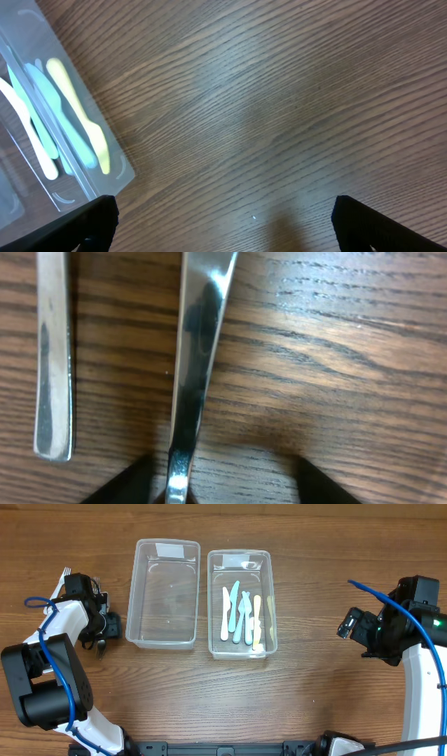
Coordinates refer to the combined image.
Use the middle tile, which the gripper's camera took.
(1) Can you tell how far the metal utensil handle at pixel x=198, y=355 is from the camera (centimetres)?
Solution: 8.0 cm or so.
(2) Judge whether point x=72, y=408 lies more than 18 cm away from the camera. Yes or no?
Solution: no
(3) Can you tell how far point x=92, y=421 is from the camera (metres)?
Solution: The camera is 0.090 m from point x=92, y=421.
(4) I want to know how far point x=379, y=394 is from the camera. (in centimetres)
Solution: About 8.6 cm from the camera.
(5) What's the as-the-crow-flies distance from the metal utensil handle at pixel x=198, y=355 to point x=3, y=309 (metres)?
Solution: Estimated: 0.064 m.
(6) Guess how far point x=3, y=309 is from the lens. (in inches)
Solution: The depth is 3.1 in.
